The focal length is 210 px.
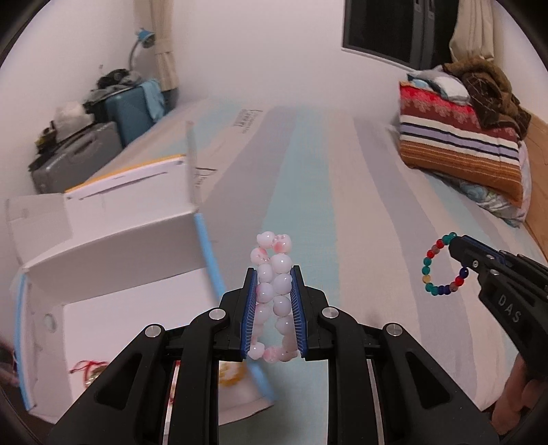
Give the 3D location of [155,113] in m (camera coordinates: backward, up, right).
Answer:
(-0.926, 0.624, -0.656)

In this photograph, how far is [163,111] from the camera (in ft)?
3.294

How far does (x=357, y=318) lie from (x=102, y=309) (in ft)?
1.361

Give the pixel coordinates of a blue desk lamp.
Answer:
[144,38]

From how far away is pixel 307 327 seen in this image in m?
0.071

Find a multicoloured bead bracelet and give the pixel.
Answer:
(440, 265)

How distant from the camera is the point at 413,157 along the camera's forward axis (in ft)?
2.289

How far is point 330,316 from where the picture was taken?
73 millimetres

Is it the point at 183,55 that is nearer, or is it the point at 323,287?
the point at 323,287

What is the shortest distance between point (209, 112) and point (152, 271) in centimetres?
94.0

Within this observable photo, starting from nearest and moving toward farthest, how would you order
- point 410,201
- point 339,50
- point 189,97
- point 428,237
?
1. point 428,237
2. point 410,201
3. point 339,50
4. point 189,97

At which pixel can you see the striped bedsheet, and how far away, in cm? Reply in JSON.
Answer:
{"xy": [343, 192], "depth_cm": 53.6}

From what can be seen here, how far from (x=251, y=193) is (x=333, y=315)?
1.468 feet

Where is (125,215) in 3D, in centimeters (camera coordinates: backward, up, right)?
(-39.8, 2.2, -33.8)

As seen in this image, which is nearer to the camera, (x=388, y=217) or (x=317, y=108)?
(x=388, y=217)

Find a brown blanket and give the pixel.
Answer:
[490,89]

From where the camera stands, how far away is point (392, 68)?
0.786m

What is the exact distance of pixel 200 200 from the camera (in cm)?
47.0

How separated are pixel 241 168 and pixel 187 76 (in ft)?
3.043

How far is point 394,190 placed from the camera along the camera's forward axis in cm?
57.4

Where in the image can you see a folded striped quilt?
(459, 140)

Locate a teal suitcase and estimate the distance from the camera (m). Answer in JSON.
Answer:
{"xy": [134, 110], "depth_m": 0.770}

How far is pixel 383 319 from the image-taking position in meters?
0.273
